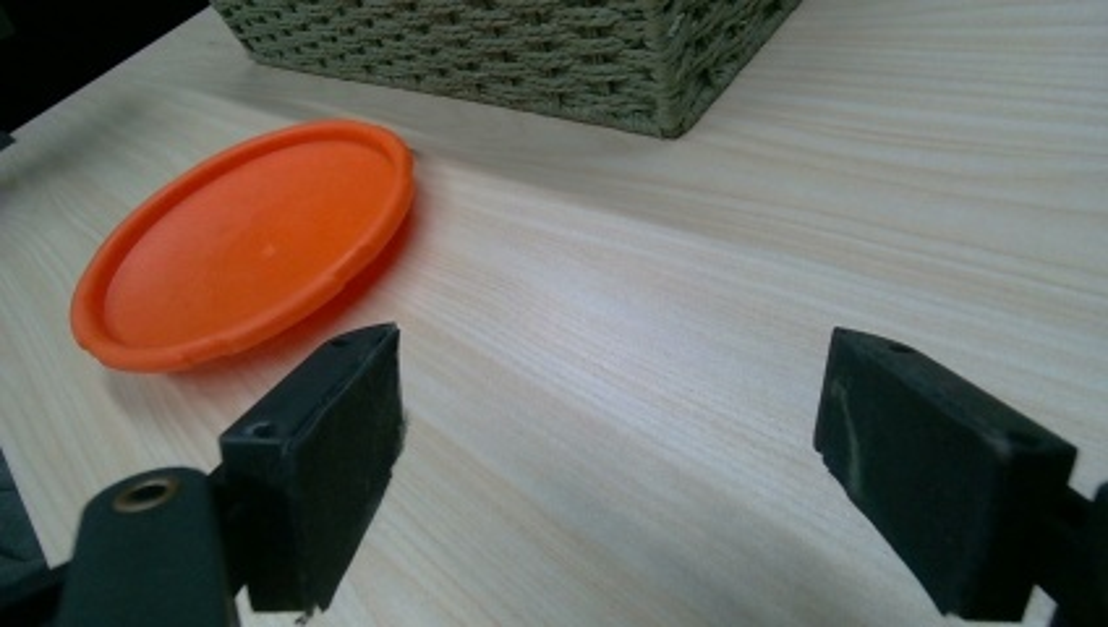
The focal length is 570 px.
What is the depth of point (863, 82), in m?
0.212
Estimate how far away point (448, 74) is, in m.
0.287
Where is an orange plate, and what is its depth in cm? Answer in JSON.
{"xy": [244, 244], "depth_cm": 26.2}
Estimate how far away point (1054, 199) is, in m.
0.158
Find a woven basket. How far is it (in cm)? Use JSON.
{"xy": [620, 64], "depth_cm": 21.2}
